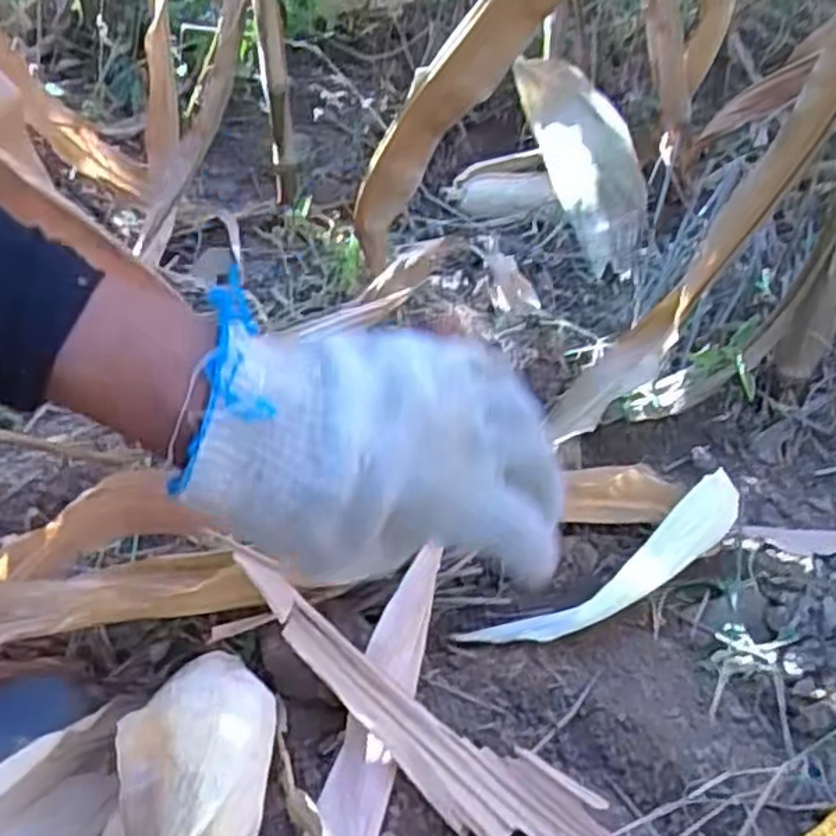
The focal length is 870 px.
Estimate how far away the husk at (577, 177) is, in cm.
62.9
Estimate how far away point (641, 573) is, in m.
0.590
